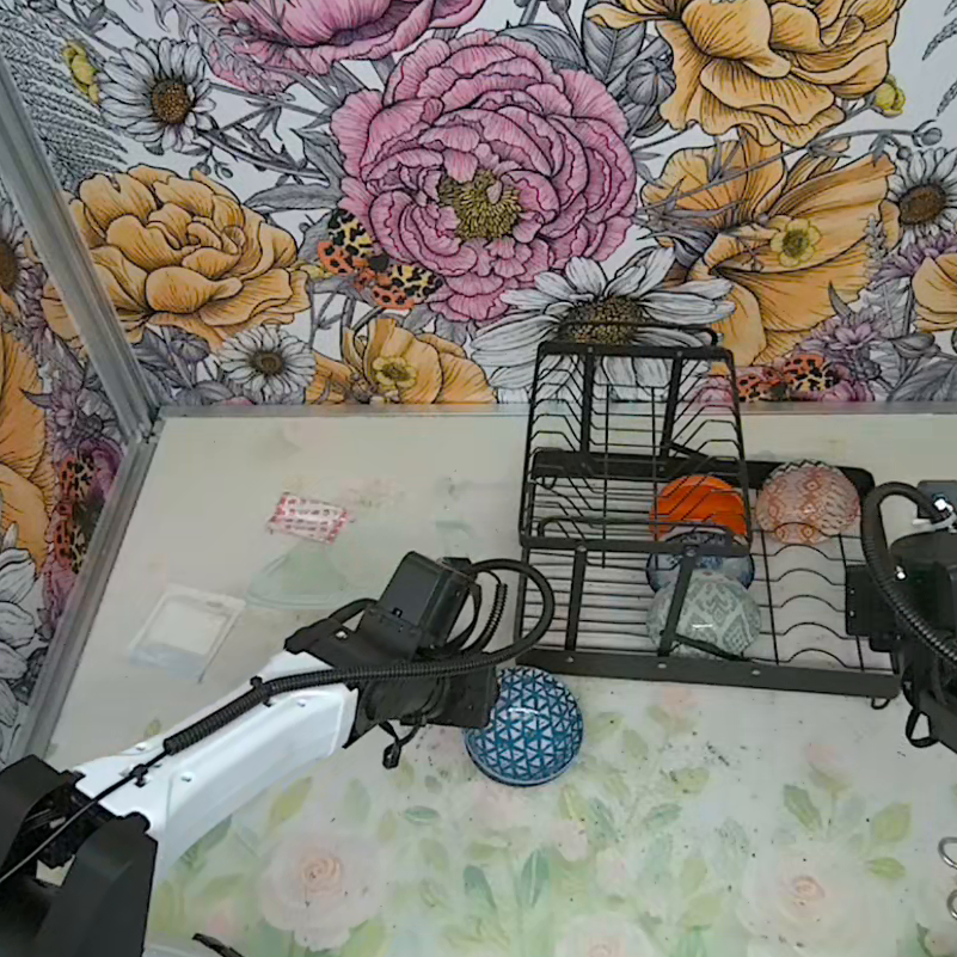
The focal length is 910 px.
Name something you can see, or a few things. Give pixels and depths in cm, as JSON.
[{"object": "metal tongs", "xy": [943, 842], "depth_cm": 86.8}]
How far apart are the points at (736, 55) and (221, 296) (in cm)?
66.9
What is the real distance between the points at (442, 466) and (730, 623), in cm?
44.7
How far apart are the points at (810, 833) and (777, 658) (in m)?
0.180
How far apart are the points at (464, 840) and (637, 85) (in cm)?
78.1
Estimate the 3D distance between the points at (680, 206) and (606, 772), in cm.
63.2
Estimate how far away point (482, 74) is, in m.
0.933
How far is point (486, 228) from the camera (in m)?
1.064
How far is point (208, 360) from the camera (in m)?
1.223
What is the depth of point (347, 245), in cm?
108.1
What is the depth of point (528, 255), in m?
1.096
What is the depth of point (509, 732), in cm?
90.6
